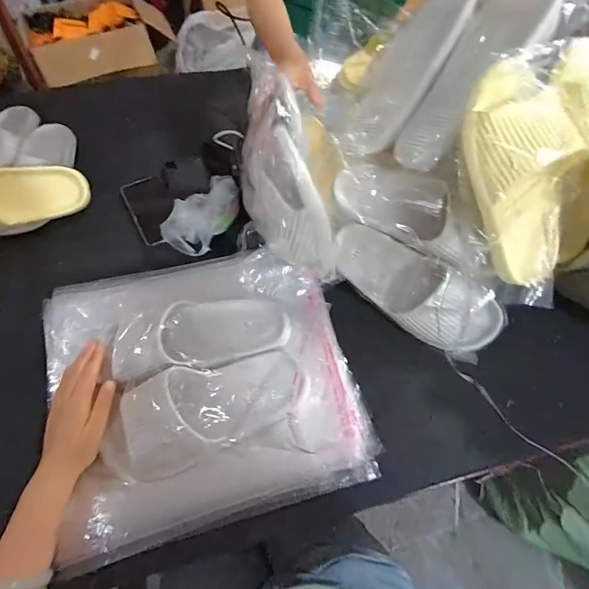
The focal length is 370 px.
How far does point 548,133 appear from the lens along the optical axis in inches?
14.40

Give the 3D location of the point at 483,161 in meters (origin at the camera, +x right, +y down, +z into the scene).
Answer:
(0.205, -0.145, 0.393)

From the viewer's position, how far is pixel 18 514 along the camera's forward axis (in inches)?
16.35

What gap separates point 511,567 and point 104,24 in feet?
10.070

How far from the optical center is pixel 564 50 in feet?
1.258

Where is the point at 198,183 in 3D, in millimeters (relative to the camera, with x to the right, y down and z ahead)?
(-205, -239, 795)

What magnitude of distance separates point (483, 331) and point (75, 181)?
70.6cm

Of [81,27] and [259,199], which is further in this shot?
[81,27]

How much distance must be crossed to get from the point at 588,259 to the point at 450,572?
106.8cm

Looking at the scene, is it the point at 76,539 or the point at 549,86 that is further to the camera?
the point at 76,539

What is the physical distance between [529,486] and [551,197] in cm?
91.9

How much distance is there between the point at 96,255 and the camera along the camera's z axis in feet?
2.329

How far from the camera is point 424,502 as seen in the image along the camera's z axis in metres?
1.155

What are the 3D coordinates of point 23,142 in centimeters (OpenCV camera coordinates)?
(-53.8, -30.3, 74.0)

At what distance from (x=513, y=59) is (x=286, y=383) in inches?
17.79

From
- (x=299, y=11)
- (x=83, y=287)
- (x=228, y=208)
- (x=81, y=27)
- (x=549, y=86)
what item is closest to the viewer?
(x=549, y=86)

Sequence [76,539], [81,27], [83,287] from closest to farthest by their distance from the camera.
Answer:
[76,539], [83,287], [81,27]

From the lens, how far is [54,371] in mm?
509

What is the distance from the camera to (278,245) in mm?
565

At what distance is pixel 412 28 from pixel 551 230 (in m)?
0.358

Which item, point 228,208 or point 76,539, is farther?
point 228,208

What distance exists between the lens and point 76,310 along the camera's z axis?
1.701 ft

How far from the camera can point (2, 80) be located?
960mm
